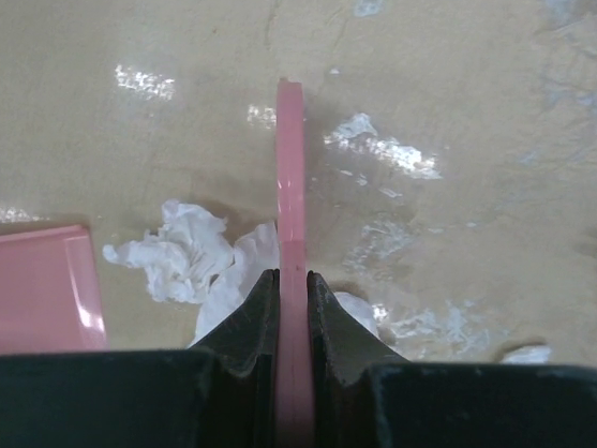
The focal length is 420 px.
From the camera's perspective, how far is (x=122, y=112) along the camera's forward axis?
0.26m

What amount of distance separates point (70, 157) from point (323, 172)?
0.514 feet

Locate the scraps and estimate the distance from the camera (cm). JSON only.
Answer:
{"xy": [178, 251], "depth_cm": 27.0}

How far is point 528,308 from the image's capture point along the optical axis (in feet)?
0.91

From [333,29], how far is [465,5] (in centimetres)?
7.7

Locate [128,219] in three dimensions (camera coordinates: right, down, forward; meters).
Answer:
(-0.108, -0.003, 0.267)

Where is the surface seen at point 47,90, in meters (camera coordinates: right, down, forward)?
(-0.151, -0.080, 0.252)

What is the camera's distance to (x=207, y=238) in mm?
269

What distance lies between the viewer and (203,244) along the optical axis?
269mm

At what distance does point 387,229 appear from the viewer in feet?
0.88

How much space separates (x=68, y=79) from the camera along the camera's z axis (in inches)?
9.88

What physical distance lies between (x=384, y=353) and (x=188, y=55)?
0.22 meters

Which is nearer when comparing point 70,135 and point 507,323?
point 70,135

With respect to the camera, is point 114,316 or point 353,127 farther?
point 114,316

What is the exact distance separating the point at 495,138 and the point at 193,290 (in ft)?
0.70

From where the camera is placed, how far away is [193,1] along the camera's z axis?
0.797ft

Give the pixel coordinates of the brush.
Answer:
[289,181]

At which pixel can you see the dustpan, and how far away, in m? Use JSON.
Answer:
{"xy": [17, 299], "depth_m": 0.271}

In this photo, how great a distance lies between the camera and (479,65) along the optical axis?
250 millimetres
